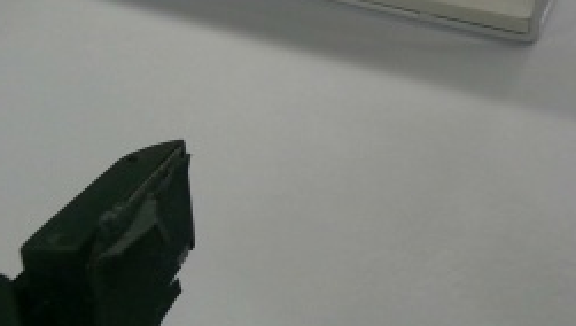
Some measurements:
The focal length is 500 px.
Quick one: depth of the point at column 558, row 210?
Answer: It's roughly 190 mm from the lens.
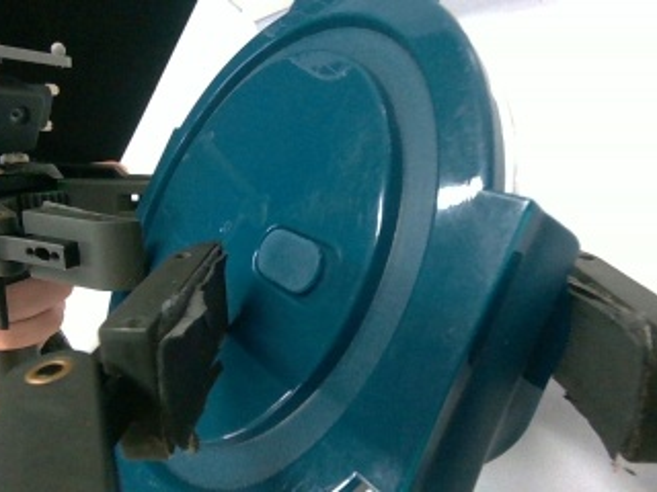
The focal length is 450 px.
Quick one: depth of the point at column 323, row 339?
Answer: It's roughly 81 mm from the lens.
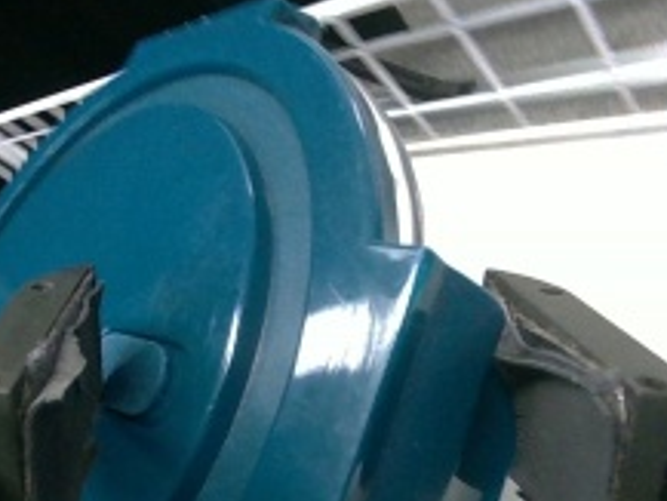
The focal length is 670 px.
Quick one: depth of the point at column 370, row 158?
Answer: It's roughly 91 mm from the lens.
